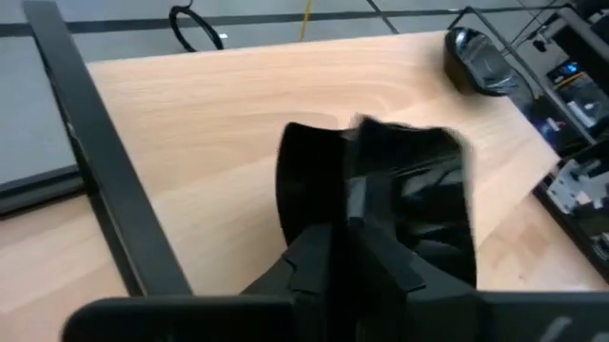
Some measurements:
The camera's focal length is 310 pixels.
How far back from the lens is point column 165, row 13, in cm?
153.7
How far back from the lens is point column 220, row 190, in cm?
14.4
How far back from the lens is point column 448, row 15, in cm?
287.8
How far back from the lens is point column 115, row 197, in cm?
10.7
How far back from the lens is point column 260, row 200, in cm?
15.0
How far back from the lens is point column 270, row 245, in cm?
14.1
